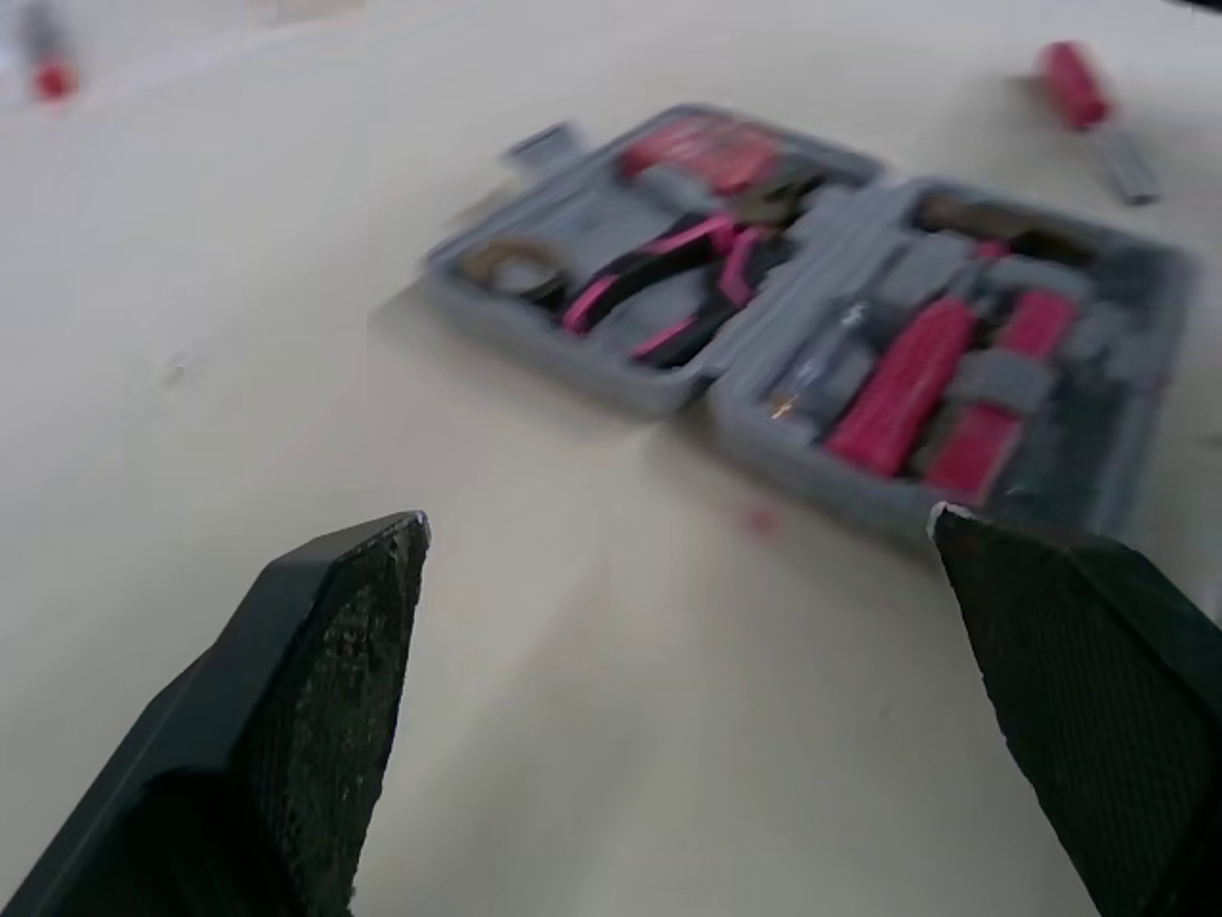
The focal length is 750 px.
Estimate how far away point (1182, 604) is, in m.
0.07
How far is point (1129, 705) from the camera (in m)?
0.07
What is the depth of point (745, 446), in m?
0.22
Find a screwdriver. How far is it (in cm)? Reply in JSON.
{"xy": [1075, 90], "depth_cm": 41.1}
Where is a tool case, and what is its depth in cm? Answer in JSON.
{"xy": [1037, 425], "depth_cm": 22.4}
